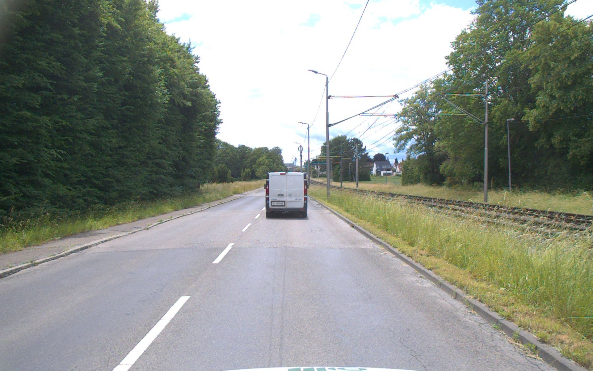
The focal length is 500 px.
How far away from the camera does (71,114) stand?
2016 cm

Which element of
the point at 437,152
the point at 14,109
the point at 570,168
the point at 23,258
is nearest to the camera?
the point at 23,258

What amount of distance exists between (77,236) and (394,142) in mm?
67805

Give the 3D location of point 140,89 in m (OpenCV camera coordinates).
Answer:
(-8.53, -4.67, 26.41)

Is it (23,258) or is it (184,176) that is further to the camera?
(184,176)

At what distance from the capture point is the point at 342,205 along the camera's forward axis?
26800 millimetres

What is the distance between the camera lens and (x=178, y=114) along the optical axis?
3803cm

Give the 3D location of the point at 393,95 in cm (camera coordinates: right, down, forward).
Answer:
(650, -583, 3513)

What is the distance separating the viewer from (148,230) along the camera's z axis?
16631 millimetres

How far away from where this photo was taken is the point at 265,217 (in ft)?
70.1

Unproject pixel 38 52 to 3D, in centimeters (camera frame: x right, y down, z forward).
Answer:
(-904, -427, 1713)

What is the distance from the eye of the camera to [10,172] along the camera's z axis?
57.0 feet

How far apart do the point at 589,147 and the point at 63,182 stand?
31.4 m

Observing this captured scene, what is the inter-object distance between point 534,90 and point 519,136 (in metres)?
3.79

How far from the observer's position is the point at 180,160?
3898 cm

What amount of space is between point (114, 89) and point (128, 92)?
182cm

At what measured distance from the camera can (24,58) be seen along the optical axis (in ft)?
54.2

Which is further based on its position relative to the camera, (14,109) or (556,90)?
(556,90)

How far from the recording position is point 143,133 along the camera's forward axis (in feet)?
90.6

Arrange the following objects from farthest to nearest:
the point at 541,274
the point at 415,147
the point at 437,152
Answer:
the point at 415,147, the point at 437,152, the point at 541,274

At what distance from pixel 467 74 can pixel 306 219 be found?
32023mm

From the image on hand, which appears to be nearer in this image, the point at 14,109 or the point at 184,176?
the point at 14,109

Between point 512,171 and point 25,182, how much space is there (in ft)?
140
